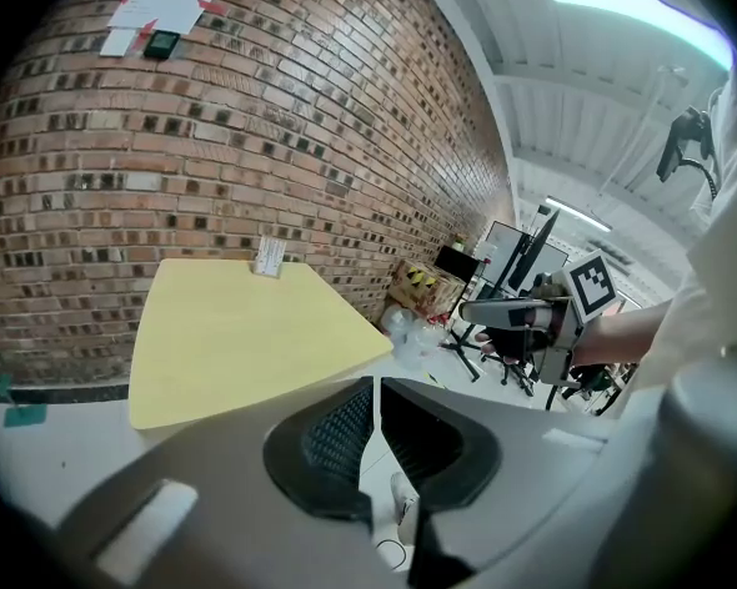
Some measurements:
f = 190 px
### Which object lies further away from the lens, the surface at [351, 301] or the surface at [351, 242]?
surface at [351, 301]

### Which is the more faraway one, the surface at [527, 227] or the surface at [216, 161]?
surface at [527, 227]

### Which one's further back, the surface at [431, 177] or the surface at [370, 449]?
surface at [431, 177]

### What's the distance to the surface at [211, 228] from the camera position? Answer in cm. Round it. Digits only.
54

### Checking: how far is the surface at [431, 177] from the surface at [351, 301]? Answer in cm. Round it. Digits only.
104

